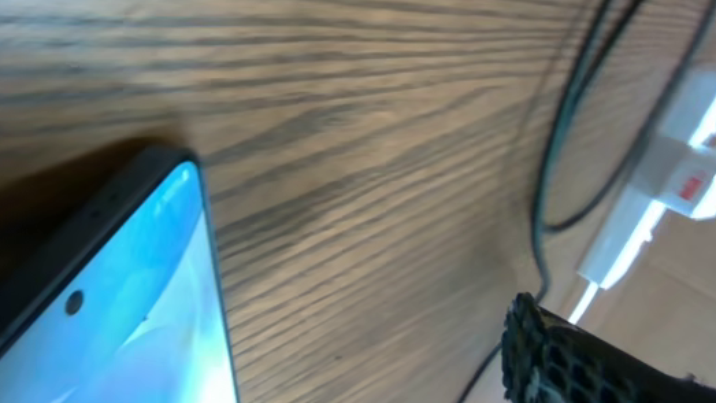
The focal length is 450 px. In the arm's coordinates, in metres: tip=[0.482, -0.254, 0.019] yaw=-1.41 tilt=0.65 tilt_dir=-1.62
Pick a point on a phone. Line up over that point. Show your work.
Phone: pixel (99, 333)
Where the gripper would land: (227, 243)
Gap right in the image ≈ -0.035 m
Gap up in the image ≈ 0.009 m (as if seen from straight overhead; perspective puts the point's pixel below the landing spot)
Image right, in the arm's axes = (cos(yaw), sin(yaw)) = (cos(-1.41), sin(-1.41)) = (0.160, -0.987)
Image up, in the arm's axes = (-sin(yaw), cos(yaw)) = (0.987, 0.160)
Move = gap right × image right + gap up × image up = -0.035 × (0.160, -0.987) + 0.009 × (0.987, 0.160) = (0.003, 0.036) m
Goal = tip + move = (0.482, -0.254) + (0.003, 0.036) = (0.485, -0.218) m
Length of the move = √(0.003² + 0.036²) = 0.036 m
Already lined up (within 0.02 m)? 0.036 ≥ 0.02, so no
